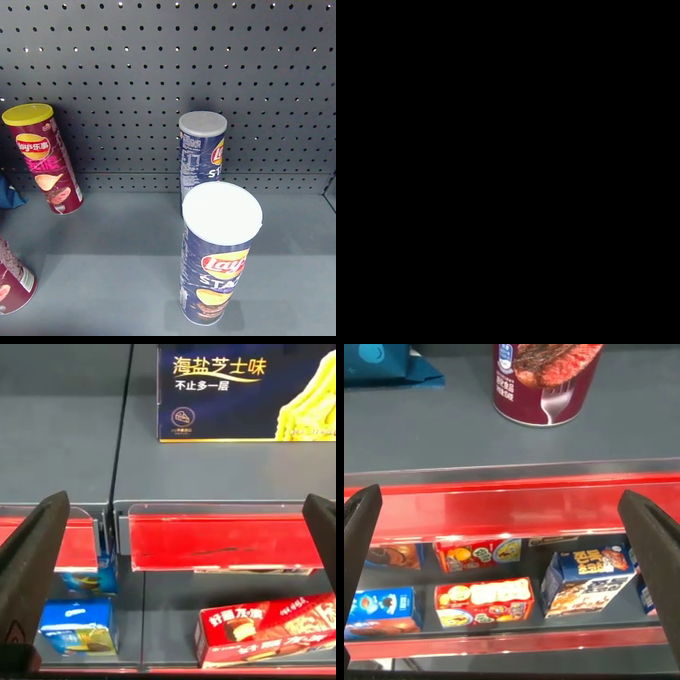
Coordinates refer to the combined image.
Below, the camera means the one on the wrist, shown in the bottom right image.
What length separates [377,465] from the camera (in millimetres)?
187

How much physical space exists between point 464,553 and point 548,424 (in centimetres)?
33.8

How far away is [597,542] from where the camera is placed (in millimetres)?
465

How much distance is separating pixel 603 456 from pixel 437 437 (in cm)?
11.1

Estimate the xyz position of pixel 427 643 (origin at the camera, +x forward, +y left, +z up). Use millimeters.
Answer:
(477, 137, -213)

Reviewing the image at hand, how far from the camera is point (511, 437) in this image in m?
0.210

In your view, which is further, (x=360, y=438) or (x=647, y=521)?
(x=360, y=438)

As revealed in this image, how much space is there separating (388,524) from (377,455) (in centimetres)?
4.6

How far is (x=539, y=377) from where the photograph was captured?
0.190 meters

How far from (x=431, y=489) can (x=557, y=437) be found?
9.2 cm

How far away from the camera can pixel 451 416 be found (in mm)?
218

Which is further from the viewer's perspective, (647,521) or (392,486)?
(392,486)

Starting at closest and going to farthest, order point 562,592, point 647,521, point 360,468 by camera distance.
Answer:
point 647,521
point 360,468
point 562,592

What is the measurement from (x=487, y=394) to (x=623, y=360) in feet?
0.421

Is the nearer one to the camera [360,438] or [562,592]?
[360,438]

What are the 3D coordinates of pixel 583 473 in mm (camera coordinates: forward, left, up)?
(202, -45, 25)

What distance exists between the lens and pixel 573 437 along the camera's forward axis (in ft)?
0.700

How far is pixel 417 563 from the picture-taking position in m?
0.532

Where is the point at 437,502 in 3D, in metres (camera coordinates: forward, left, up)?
(0.192, 0.048, 0.006)

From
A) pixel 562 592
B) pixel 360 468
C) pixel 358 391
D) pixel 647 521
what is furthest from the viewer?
pixel 562 592

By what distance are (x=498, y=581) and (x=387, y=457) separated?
31.3cm

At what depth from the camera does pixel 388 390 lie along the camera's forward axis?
0.751ft

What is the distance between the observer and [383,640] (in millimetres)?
462
